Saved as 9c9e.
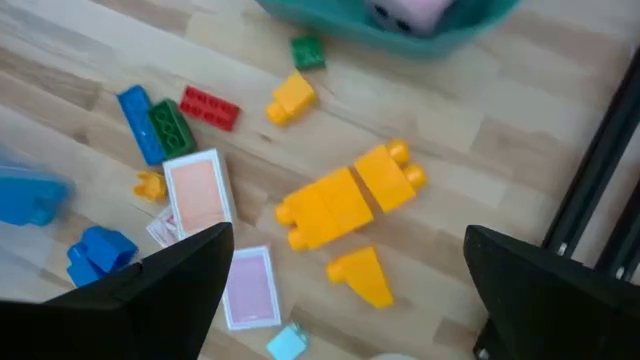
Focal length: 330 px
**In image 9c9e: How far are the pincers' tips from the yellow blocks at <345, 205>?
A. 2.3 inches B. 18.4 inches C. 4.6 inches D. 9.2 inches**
D

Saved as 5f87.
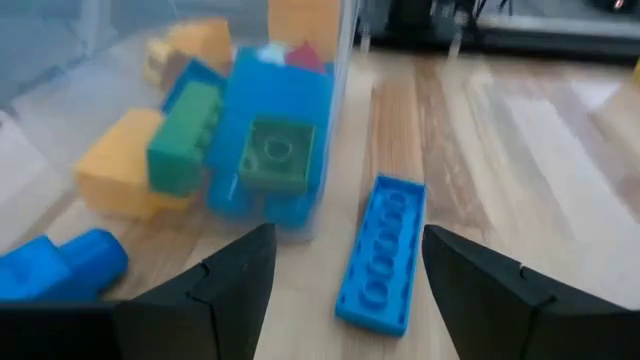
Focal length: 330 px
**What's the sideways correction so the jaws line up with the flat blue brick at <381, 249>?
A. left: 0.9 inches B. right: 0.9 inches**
B

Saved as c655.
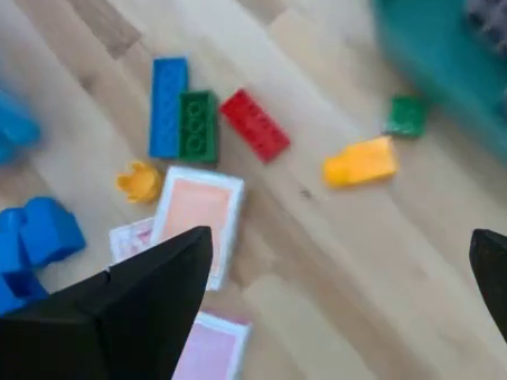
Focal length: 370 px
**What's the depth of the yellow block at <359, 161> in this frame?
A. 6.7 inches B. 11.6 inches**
B

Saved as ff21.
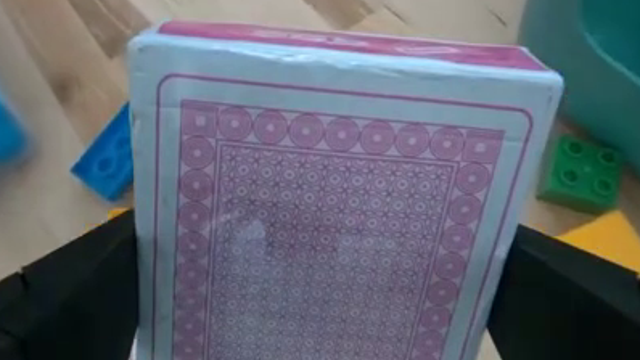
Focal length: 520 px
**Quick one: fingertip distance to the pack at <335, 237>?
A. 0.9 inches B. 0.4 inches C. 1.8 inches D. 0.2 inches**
A

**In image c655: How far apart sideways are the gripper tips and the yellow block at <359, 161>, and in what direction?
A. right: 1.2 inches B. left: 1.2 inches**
A

